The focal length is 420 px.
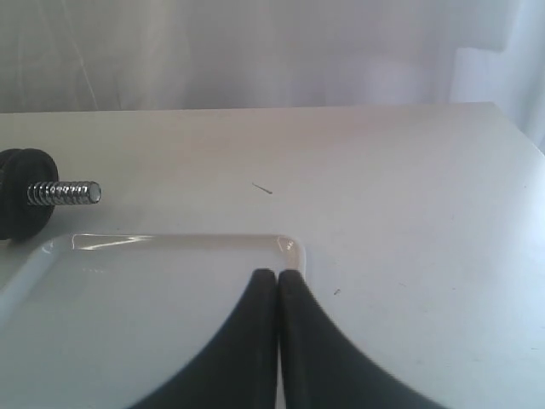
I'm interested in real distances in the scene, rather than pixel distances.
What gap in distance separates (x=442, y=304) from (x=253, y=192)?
0.243m

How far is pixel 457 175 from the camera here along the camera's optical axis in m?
0.525

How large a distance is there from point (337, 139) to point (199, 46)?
0.934 feet

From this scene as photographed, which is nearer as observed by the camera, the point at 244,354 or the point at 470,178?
the point at 244,354

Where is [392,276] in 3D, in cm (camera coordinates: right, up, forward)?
(11.1, -8.1, 38.4)

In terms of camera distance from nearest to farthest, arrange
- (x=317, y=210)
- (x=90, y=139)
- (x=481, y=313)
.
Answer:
1. (x=481, y=313)
2. (x=317, y=210)
3. (x=90, y=139)

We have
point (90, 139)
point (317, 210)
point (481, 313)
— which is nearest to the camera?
point (481, 313)

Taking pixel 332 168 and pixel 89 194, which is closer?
pixel 89 194

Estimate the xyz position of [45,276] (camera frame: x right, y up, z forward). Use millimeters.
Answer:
(-208, -82, 391)

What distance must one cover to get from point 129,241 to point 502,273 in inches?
14.12

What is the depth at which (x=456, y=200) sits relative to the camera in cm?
48.0

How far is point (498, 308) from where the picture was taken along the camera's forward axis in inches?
13.79

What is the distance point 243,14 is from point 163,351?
52.8cm

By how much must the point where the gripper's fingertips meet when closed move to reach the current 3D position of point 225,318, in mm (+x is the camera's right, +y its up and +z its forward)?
(-37, -76, 225)

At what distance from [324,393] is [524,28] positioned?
75.4cm

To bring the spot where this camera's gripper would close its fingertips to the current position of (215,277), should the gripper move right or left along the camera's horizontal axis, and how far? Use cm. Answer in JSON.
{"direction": "left", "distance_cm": 5.1}

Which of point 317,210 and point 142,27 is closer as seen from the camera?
point 317,210

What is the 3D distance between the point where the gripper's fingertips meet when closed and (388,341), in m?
0.241

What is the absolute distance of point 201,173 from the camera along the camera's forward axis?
551 mm

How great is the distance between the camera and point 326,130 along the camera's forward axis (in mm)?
649

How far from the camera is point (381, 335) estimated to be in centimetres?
33.1

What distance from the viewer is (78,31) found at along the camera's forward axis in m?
0.705

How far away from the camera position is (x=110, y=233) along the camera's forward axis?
0.441m

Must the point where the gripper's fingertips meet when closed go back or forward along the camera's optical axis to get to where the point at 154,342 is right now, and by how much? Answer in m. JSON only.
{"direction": "forward", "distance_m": 0.207}

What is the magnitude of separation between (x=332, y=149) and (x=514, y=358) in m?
0.348

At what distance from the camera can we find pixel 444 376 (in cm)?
30.1

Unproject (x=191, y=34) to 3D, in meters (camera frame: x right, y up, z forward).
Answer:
(-0.132, 0.250, 0.693)
